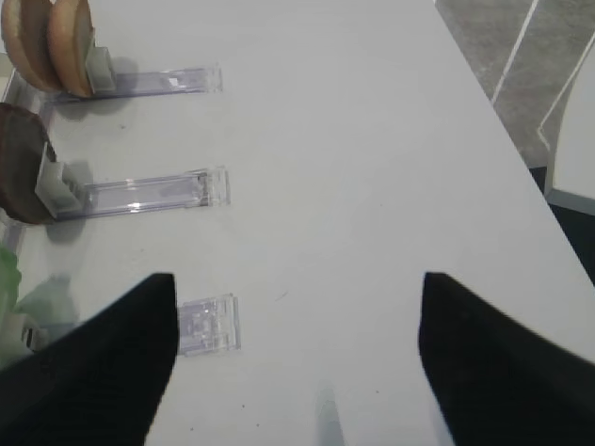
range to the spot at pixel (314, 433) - 29.3cm
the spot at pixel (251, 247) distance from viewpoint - 36.8cm
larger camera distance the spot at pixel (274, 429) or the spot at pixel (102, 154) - The spot at pixel (102, 154)
